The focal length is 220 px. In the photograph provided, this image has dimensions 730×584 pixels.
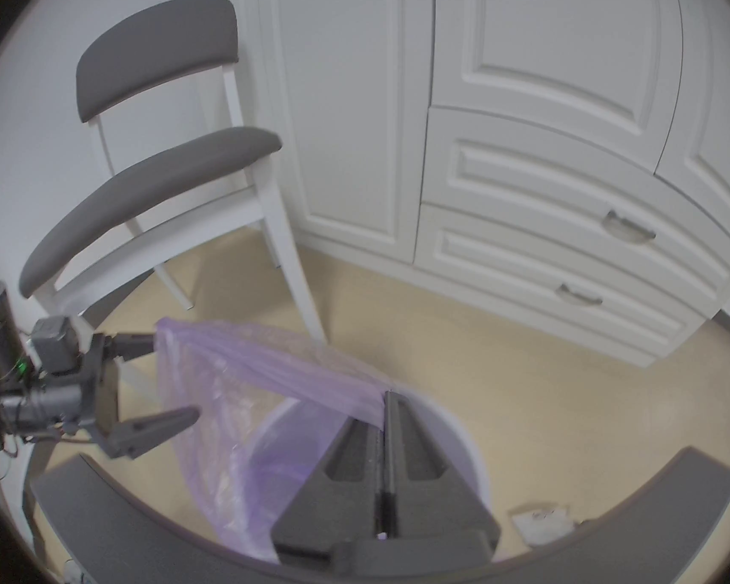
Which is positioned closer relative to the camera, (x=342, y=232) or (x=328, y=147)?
(x=328, y=147)

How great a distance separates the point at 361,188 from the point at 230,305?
512mm

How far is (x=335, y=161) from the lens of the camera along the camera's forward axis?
0.465 meters

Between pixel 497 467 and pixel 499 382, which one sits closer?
pixel 497 467

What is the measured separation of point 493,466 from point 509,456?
1.59 inches

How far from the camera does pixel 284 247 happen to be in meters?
0.283

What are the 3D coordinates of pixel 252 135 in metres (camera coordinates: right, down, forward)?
(-0.117, -0.156, 0.180)

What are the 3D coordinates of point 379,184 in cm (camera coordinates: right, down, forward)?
(3.1, -23.6, 45.1)

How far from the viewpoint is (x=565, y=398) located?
0.364 m

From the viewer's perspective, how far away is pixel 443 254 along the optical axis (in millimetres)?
496

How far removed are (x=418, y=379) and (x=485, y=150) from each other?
1.515ft

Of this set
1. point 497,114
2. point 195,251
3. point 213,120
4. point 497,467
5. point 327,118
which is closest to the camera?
point 497,114

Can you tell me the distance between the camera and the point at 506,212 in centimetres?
34.4

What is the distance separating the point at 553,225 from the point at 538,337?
32.0 cm

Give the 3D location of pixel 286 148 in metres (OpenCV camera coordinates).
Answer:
(-0.214, -0.378, 0.503)

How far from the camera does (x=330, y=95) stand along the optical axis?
352 mm

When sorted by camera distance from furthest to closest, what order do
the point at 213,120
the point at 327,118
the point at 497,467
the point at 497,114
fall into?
the point at 213,120 > the point at 327,118 > the point at 497,467 > the point at 497,114

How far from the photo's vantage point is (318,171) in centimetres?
51.0

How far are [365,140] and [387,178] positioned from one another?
93 millimetres

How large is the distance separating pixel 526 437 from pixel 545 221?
0.428 metres

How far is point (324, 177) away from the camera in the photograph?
1.686ft

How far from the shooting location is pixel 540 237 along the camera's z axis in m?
0.338
